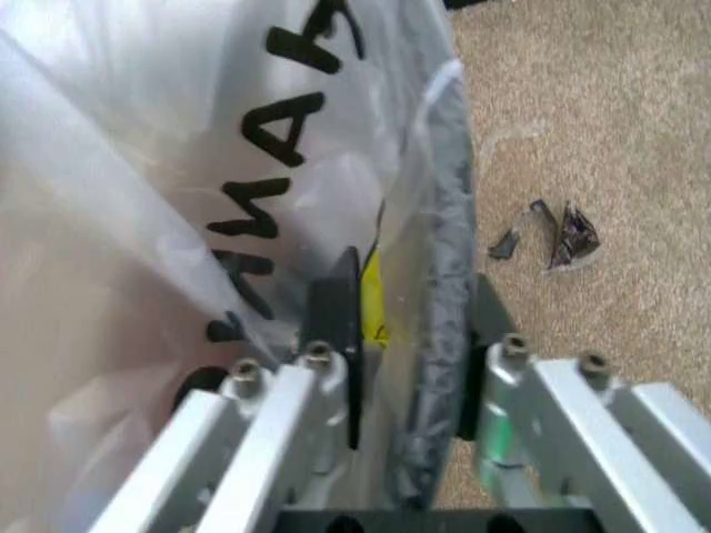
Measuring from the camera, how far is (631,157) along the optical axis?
0.332 meters

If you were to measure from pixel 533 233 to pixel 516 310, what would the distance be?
58mm

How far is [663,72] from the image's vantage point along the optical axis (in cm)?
34.4

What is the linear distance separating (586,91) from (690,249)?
0.142 m

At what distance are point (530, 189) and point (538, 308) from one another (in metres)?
0.088

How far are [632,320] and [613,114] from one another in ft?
0.499

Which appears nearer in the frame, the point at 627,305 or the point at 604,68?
the point at 627,305

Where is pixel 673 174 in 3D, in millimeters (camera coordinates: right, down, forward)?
(286, -63, 319)

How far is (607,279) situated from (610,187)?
0.068 m

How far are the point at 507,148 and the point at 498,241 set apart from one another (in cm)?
7.7

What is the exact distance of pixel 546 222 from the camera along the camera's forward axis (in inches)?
13.15

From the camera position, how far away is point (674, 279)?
29.8 cm

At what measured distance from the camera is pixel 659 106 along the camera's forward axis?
1.107 ft

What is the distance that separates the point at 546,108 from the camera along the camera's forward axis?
1.189ft

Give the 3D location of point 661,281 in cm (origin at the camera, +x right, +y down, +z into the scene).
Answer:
(25.8, 0.8, 30.0)

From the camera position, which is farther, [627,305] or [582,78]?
[582,78]

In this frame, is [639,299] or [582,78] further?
[582,78]

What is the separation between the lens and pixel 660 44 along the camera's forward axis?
0.351 meters

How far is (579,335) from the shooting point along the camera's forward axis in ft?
0.995

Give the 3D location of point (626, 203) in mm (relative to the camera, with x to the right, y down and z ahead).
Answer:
(246, -44, 323)

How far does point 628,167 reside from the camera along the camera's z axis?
0.330m
